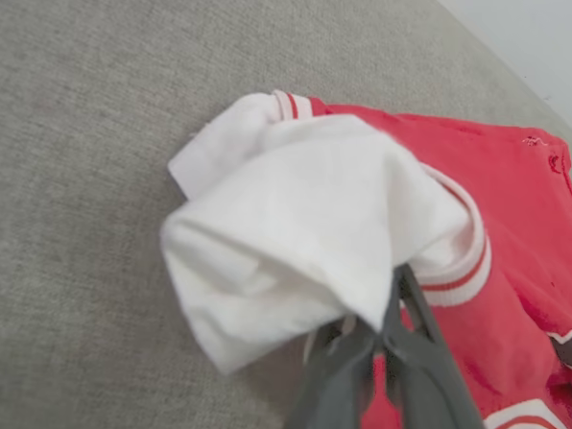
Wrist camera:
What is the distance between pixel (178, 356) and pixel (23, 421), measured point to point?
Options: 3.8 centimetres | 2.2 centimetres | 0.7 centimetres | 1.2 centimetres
3.8 centimetres
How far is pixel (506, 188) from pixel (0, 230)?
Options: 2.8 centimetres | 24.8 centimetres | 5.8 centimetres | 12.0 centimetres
24.8 centimetres
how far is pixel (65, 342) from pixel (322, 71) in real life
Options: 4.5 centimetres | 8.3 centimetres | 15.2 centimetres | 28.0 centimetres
15.2 centimetres
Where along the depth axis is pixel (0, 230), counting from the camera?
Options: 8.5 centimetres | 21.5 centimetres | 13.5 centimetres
13.5 centimetres
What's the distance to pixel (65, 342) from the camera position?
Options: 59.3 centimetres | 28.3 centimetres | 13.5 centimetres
13.5 centimetres
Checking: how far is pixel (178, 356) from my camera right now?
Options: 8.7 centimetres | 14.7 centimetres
14.7 centimetres
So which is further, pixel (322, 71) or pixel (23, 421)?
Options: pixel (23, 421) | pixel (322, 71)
pixel (322, 71)
